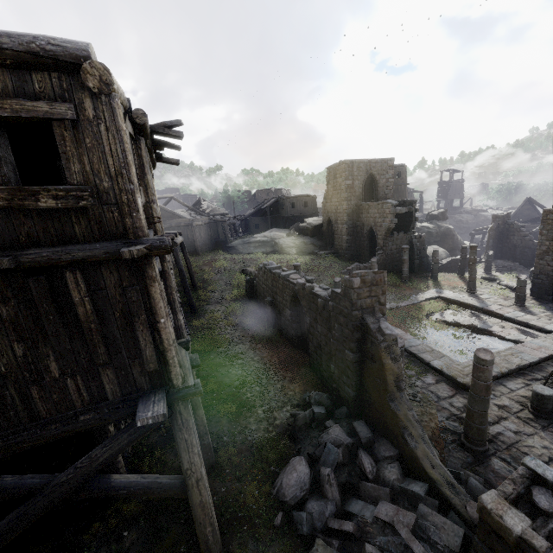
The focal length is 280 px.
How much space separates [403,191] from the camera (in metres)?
43.4

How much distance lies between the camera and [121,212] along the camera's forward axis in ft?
14.9

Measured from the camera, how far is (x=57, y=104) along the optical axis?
3938 millimetres

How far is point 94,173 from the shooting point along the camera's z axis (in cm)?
429

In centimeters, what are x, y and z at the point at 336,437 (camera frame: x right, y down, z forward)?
(183, 490, 841)

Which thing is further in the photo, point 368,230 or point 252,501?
point 368,230

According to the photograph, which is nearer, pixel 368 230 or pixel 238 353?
pixel 238 353

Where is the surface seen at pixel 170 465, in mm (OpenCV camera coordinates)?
(-3161, 5639, 8258)

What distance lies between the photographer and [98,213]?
174 inches

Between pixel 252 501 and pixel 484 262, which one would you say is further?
pixel 484 262

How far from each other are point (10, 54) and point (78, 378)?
481 cm

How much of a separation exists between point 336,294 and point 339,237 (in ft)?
78.6

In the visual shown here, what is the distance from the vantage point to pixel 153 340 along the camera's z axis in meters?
5.04

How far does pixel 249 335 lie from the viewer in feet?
55.2

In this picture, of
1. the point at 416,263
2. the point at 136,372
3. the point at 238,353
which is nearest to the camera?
the point at 136,372

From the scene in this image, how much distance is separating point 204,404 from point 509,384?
12.8 m

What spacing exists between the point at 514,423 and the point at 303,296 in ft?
29.0

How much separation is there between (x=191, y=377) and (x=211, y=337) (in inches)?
401

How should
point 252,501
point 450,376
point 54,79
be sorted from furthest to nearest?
point 450,376 → point 252,501 → point 54,79

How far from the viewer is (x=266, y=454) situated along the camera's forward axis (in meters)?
8.16

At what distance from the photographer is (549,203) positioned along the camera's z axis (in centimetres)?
7088

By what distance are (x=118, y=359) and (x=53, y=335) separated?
1.05m

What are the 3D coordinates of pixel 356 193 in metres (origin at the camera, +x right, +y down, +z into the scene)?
(8.59, -8.96, 29.70)
